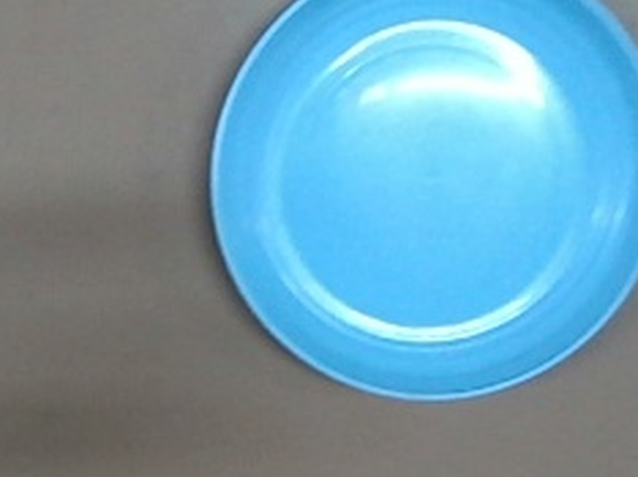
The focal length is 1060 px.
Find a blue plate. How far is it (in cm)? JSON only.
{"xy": [440, 148], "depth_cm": 47.3}
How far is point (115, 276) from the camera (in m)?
0.50
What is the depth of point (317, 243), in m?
0.48
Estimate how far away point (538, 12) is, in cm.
45.3
